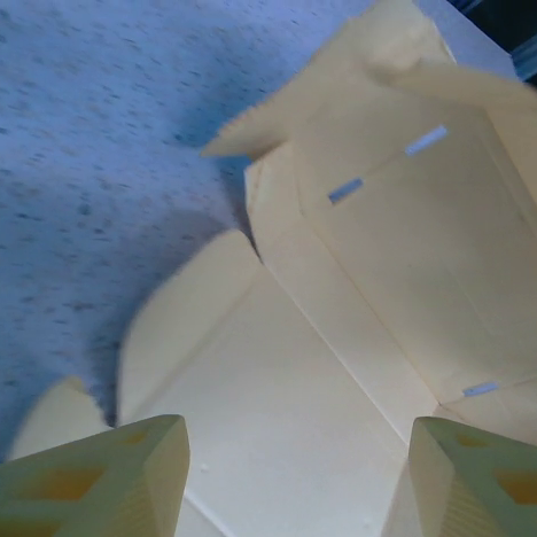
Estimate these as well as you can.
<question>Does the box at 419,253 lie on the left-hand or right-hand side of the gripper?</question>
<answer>Right.</answer>
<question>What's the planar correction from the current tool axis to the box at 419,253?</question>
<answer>6.1 centimetres to the right and 2.1 centimetres down.</answer>
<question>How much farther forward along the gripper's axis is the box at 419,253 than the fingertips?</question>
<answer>14.3 centimetres.</answer>
